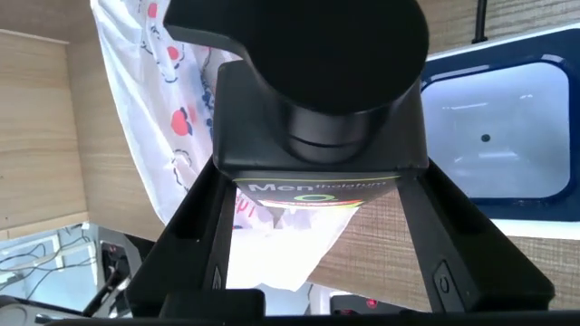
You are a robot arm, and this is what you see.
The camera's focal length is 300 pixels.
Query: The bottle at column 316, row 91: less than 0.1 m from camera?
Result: Yes
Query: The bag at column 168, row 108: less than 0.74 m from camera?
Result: Yes
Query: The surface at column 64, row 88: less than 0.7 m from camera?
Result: Yes
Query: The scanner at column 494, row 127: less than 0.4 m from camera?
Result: Yes
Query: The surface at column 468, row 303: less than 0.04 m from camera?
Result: No
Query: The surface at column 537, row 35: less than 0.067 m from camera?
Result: No
